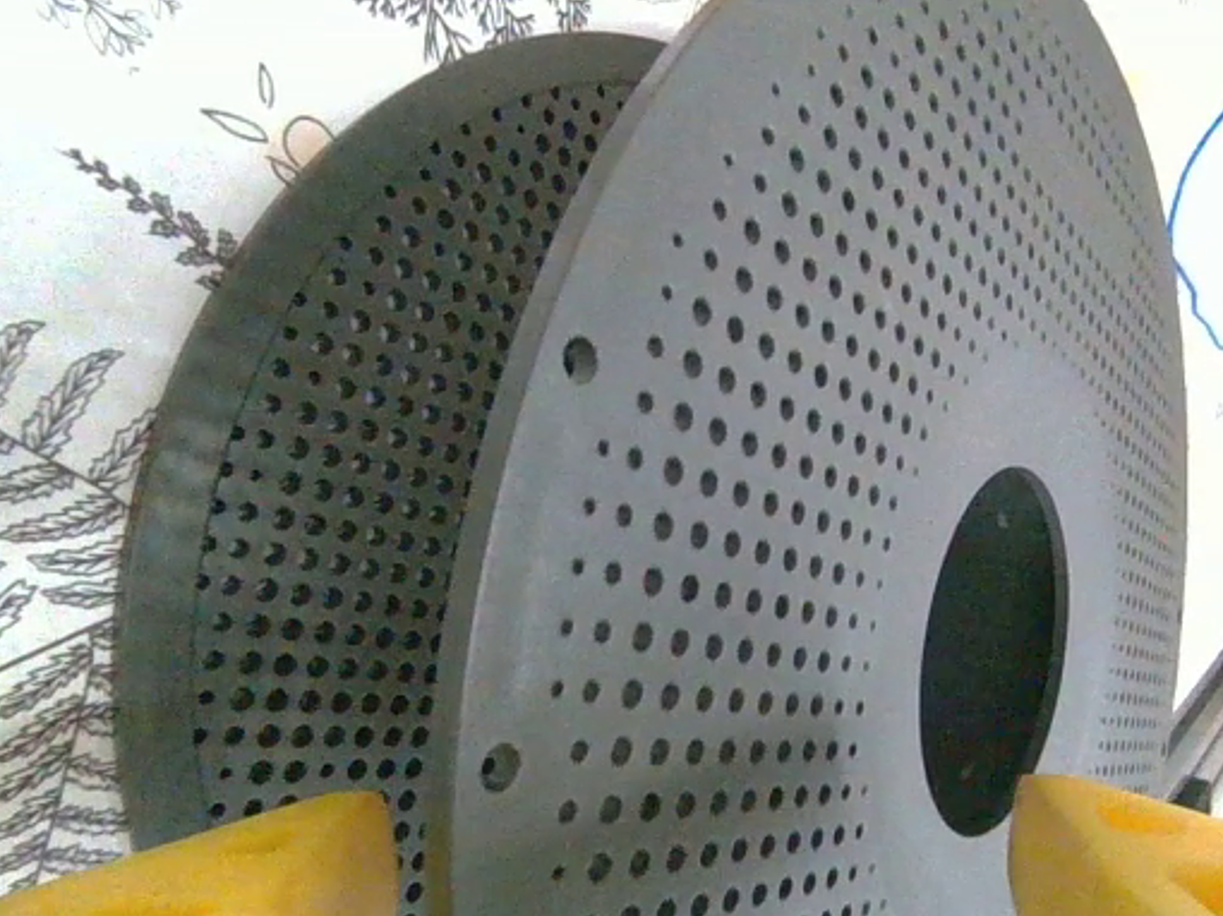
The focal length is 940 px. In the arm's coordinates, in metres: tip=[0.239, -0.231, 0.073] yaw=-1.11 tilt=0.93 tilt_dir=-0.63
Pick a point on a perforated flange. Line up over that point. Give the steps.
Perforated flange: at (341, 365)
Where the gripper would land: (695, 830)
Error right in the image ≈ -0.007 m
Error up in the image ≈ 0.049 m
Image right, in the arm's axes = (cos(yaw), sin(yaw)) = (cos(-1.11), sin(-1.11)) = (0.445, -0.896)
Image up, in the arm's axes = (-sin(yaw), cos(yaw)) = (0.896, 0.445)
Move = error right × image right + error up × image up = -0.007 × (0.445, -0.896) + 0.049 × (0.896, 0.445) = (0.041, 0.028) m
Target = tip + move = (0.239, -0.231) + (0.041, 0.028) = (0.280, -0.203) m
Distance to move = √(0.041² + 0.028²) = 0.050 m
Already lined up (within 0.02 m)? 0.050 ≥ 0.02, so no
